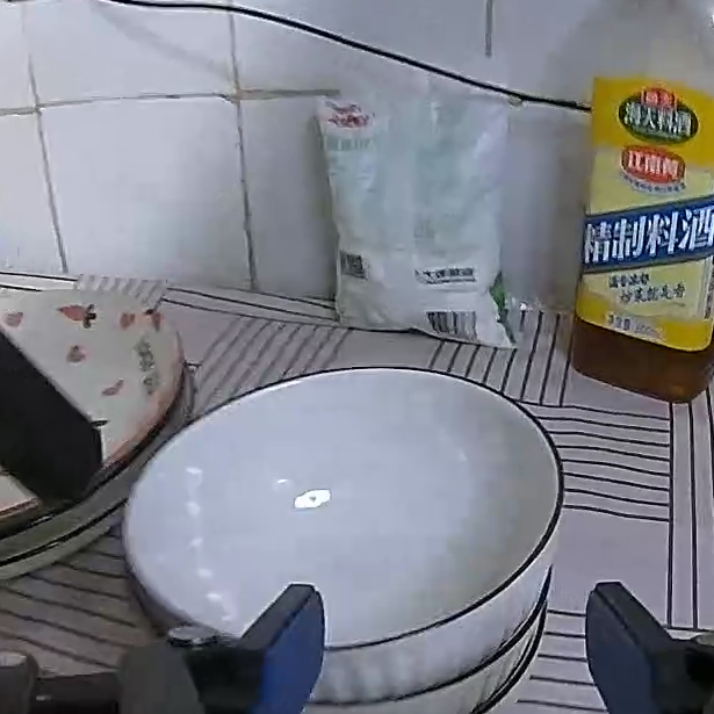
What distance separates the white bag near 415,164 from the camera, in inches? 17.5 in.
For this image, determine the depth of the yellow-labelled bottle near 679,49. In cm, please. 35.7 cm.
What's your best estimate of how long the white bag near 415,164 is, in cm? 13.0 cm.
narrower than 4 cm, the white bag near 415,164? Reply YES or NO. NO.
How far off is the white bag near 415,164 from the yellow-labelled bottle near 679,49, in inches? 6.0 in.
